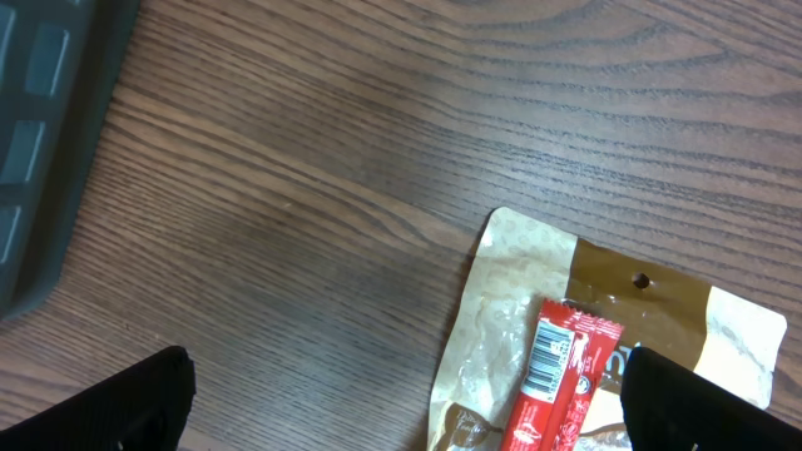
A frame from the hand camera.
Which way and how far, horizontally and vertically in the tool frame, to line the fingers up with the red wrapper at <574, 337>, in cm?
right 7.3 centimeters, down 4.5 centimeters

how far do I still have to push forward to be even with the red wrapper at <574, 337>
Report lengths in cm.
6.2 centimeters

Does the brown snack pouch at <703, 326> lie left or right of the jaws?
right

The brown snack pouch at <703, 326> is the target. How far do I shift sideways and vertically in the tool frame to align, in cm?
right 14.1 centimeters, down 5.3 centimeters

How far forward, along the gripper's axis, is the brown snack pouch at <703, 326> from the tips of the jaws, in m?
0.079 meters

